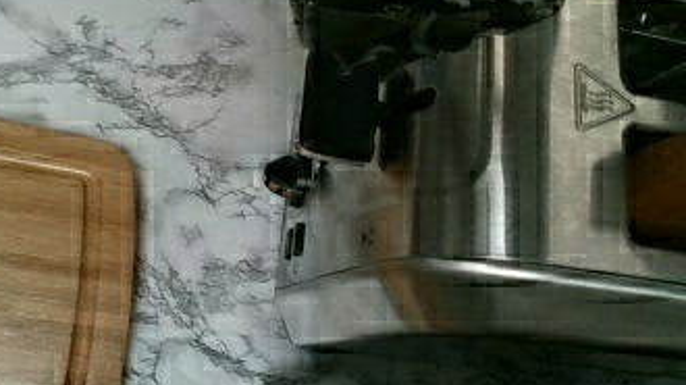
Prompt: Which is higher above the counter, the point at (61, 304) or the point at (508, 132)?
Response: the point at (508, 132)

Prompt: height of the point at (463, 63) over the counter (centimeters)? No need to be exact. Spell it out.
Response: eighteen centimetres

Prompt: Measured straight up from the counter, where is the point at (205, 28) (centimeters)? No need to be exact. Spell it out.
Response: zero centimetres

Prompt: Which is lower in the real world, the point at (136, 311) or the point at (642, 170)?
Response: the point at (136, 311)

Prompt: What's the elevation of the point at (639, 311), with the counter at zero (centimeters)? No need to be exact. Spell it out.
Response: eighteen centimetres

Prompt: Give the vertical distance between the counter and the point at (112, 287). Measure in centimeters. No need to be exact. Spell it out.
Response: two centimetres

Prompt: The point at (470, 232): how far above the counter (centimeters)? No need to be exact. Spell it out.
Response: eighteen centimetres

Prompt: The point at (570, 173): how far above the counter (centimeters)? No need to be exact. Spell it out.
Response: nineteen centimetres

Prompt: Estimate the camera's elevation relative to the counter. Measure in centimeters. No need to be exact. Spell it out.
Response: thirty-five centimetres

